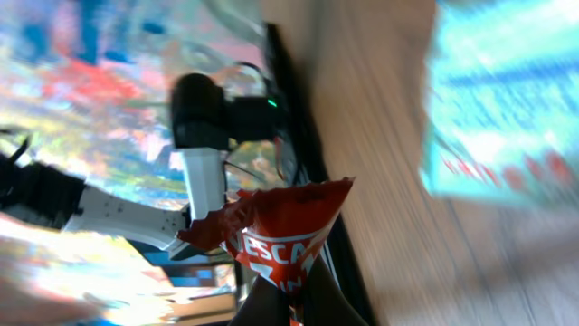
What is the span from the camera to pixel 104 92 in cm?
88.5

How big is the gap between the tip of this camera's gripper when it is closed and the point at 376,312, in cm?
16.2

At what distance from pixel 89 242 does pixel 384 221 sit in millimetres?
1807

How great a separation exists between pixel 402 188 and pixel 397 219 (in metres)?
0.021

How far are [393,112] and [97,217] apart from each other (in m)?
0.451

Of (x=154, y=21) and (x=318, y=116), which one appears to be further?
(x=154, y=21)

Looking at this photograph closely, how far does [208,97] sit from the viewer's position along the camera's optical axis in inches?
13.73

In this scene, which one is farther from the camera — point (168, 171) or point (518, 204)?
point (168, 171)

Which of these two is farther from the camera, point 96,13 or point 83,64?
point 83,64

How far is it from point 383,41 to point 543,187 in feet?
0.424

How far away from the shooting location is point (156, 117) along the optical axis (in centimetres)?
99.9

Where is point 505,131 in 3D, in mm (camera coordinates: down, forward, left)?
(-12, 111, -84)

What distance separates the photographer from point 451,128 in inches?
5.41

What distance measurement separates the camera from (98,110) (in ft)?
3.054

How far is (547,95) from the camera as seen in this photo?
9.6 centimetres

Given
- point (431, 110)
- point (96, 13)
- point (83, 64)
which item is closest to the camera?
point (431, 110)

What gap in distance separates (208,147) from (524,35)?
0.321m

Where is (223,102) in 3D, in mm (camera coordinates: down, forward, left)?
(-74, 369, 79)

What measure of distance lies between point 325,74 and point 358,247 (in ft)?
0.559

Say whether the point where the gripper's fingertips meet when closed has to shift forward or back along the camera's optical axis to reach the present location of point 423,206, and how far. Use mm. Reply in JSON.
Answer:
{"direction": "forward", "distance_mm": 67}

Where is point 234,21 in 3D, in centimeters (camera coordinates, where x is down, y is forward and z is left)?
(-39.2, 81.6, 14.6)

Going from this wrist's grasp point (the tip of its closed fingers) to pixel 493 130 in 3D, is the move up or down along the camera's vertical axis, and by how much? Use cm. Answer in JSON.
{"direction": "up", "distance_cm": 4.7}

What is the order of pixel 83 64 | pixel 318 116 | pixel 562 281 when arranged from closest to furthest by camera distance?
1. pixel 562 281
2. pixel 318 116
3. pixel 83 64

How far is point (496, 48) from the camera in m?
0.112

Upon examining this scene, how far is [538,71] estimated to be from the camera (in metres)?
0.098

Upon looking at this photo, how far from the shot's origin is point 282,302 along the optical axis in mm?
66

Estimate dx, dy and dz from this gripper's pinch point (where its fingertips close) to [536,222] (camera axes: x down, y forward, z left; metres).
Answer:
(-0.013, 0.008, -0.089)
